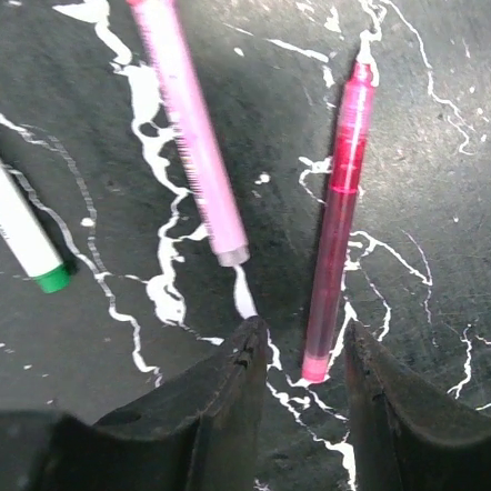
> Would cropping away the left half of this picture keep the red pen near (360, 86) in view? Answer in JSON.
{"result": "yes"}
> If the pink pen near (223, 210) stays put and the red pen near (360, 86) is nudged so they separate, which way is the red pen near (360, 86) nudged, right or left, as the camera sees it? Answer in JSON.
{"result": "right"}
